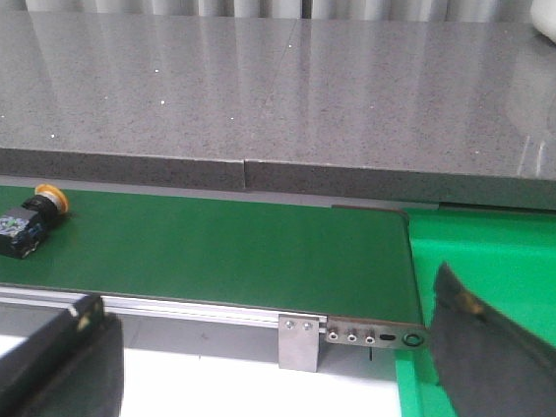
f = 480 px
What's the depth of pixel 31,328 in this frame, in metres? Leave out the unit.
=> 0.473
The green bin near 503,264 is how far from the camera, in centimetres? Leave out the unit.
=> 54.6
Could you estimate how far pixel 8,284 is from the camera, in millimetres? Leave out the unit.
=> 424
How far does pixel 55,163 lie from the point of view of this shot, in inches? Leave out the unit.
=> 22.7
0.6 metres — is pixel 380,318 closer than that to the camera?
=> Yes
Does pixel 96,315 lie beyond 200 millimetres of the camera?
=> No
